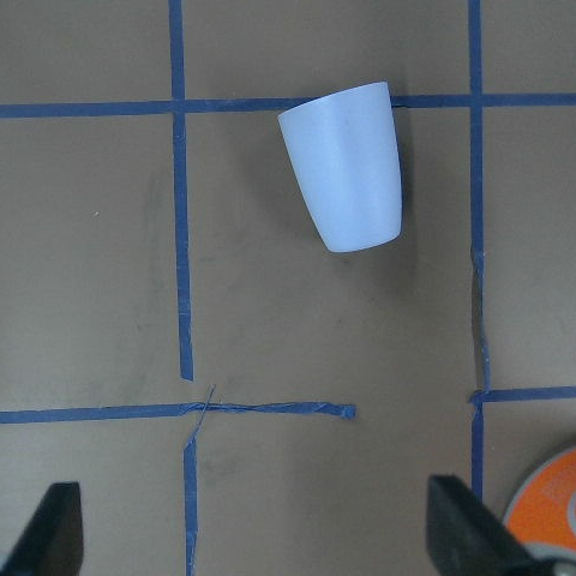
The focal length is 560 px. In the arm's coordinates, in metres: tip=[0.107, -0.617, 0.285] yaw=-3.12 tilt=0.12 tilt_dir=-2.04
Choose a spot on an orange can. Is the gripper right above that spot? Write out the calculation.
Orange can: at (557, 509)
Spot straight below the gripper: (207, 362)
Gap right in the picture: about 0.258 m
Gap up in the picture: about -0.114 m
Picture right, in the arm's axes = (cos(yaw), sin(yaw)) = (cos(-3.12), sin(-3.12)) = (-1.000, -0.022)
Picture up, in the arm's axes = (-sin(yaw), cos(yaw)) = (0.022, -1.000)
Move = gap right * picture right + gap up * picture up = 0.258 * (-1.000, -0.022) + (-0.114) * (0.022, -1.000) = (-0.261, 0.108) m
Goal = tip + move = (0.107, -0.617) + (-0.261, 0.108) = (-0.154, -0.509) m
Distance to move = sqrt((-0.261)^2 + 0.108^2) = 0.282 m
Lined up (within 0.02 m)? 0.282 >= 0.02, so no
